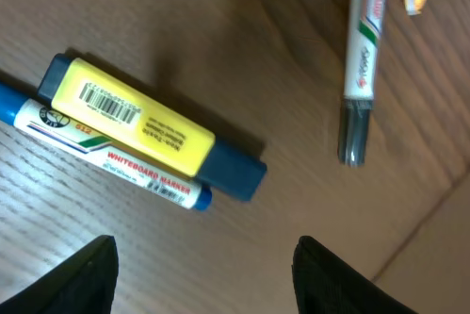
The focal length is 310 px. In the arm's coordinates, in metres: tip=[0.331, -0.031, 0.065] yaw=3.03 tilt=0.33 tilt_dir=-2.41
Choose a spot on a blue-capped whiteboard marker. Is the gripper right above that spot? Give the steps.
Blue-capped whiteboard marker: at (135, 168)
Going straight down, the gripper lands at: (173, 185)
Gap right in the picture ≈ -0.018 m
Gap up in the picture ≈ 0.010 m
Picture right, in the arm's axes = (cos(yaw), sin(yaw)) = (cos(3.03), sin(3.03)) = (-0.994, 0.111)
Picture up, in the arm's axes = (-sin(yaw), cos(yaw)) = (-0.111, -0.994)
Move = gap right × picture right + gap up × picture up = -0.018 × (-0.994, 0.111) + 0.010 × (-0.111, -0.994) = (0.017, -0.012) m
New position = tip + move = (0.331, -0.031) + (0.017, -0.012) = (0.348, -0.043) m
Length of the move = √(0.017² + (-0.012)²) = 0.021 m
Lined up (within 0.02 m)? 0.021 ≥ 0.02, so no
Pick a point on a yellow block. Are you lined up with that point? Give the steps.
Yellow block: at (135, 123)
Going straight down, the gripper lands at: (173, 185)
Gap right in the picture ≈ -0.018 m
Gap up in the picture ≈ 0.031 m
Picture right, in the arm's axes = (cos(yaw), sin(yaw)) = (cos(3.03), sin(3.03)) = (-0.994, 0.111)
Picture up, in the arm's axes = (-sin(yaw), cos(yaw)) = (-0.111, -0.994)
Move = gap right × picture right + gap up × picture up = -0.018 × (-0.994, 0.111) + 0.031 × (-0.111, -0.994) = (0.014, -0.033) m
New position = tip + move = (0.331, -0.031) + (0.014, -0.033) = (0.345, -0.064) m
Length of the move = √(0.014² + (-0.033)²) = 0.036 m
Lined up (within 0.02 m)? 0.036 ≥ 0.02, so no
